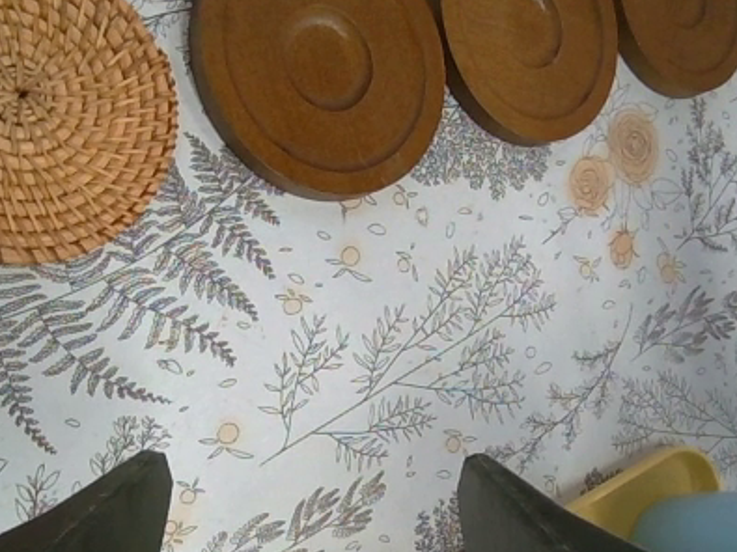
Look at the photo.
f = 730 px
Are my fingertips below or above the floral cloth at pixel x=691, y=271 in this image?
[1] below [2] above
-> 1
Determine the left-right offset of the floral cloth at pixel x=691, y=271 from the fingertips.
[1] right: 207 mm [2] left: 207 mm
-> 1
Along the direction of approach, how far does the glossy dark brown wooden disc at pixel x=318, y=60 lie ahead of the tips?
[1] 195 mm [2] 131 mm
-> 1
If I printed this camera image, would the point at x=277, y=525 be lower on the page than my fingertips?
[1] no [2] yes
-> 2
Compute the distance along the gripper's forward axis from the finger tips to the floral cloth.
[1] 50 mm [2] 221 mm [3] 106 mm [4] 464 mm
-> 2
